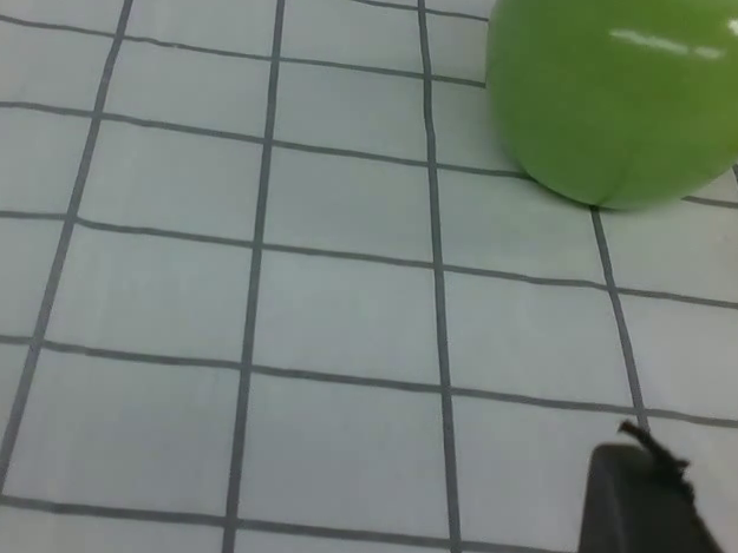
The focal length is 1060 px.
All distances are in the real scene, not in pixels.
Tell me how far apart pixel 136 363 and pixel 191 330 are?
1.6cm

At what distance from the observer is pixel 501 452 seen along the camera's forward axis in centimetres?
25.1

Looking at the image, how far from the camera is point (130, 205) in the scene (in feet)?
0.91

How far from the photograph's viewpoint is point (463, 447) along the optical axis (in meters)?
0.25

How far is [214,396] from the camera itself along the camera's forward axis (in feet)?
0.80

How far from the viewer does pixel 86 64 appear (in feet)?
1.02

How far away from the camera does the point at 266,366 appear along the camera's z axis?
0.25 m

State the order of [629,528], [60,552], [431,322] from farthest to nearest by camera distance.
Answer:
1. [431,322]
2. [60,552]
3. [629,528]

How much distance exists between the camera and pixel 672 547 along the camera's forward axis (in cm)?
9.5

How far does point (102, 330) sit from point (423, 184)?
104 mm

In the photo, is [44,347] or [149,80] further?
[149,80]

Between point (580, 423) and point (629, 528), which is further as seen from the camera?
point (580, 423)

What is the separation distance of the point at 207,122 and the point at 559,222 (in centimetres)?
10.5

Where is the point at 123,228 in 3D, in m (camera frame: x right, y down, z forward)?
(-0.063, -0.013, 0.272)

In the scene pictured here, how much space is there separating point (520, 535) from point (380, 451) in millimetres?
36

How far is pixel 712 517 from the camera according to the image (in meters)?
0.25

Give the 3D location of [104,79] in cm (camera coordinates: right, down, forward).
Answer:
(-7.7, -5.8, 30.8)

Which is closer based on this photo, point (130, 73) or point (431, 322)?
point (431, 322)

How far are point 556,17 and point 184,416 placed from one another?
136 millimetres

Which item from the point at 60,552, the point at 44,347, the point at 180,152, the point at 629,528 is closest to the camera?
the point at 629,528

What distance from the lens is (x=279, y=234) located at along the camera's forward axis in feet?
0.93

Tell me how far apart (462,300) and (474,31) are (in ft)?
0.40

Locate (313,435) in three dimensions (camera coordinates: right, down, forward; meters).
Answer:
(-0.013, 0.036, 0.244)
